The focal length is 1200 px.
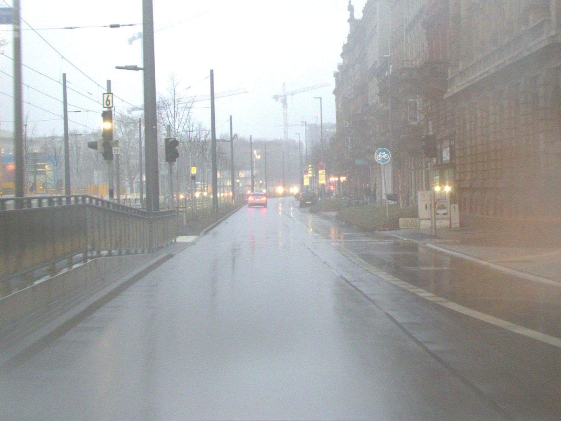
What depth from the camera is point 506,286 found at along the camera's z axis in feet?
62.4

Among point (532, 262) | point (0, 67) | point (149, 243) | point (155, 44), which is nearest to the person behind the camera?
point (0, 67)

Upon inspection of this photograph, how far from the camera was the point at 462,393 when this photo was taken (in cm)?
914

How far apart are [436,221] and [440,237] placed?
0.83m

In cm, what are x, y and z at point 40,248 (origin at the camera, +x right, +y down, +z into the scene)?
(-281, 44, 1408)

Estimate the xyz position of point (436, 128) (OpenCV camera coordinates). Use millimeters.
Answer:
(5931, -3090, 45699)

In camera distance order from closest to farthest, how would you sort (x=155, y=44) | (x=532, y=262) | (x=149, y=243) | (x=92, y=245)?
(x=92, y=245) → (x=532, y=262) → (x=149, y=243) → (x=155, y=44)

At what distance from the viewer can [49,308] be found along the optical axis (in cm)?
1364

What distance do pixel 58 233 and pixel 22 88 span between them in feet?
6.21

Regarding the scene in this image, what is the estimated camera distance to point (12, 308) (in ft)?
37.5

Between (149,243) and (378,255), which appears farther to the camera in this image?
(378,255)

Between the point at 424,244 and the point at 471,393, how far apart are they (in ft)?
121

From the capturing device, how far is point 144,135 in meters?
32.8

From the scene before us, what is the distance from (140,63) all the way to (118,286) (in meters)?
16.6

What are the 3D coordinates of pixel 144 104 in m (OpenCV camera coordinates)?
(-3.71, -2.87, 32.71)

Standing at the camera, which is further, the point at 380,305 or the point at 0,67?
the point at 380,305

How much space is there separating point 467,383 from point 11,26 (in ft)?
24.7

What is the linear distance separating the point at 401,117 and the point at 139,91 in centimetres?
1548

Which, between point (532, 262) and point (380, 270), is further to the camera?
point (380, 270)

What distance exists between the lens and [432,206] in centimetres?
4511

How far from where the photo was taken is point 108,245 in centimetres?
1966

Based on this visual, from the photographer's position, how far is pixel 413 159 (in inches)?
1805

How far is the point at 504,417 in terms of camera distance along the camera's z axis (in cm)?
815
